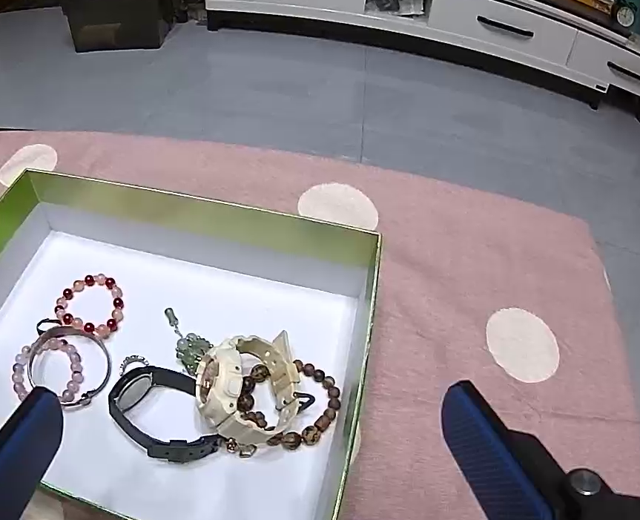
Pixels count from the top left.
<question>Estimate the camera's range to the surface at x=370, y=496. Roughly is fine.</question>
<answer>26 centimeters</answer>
<question>What's the depth of the surface at x=361, y=118 in this frame? Roughly is fine.</question>
<answer>134 centimeters</answer>
<question>Which is further off, the surface at x=238, y=26 or the surface at x=68, y=236?</question>
<answer>the surface at x=238, y=26</answer>
<question>Say whether the surface at x=617, y=380 is located less than 52 centimeters from the camera that shot this.</question>
<answer>yes</answer>
<question>What's the depth to the surface at x=440, y=130? Roughly is fine.</question>
<answer>135 centimeters</answer>
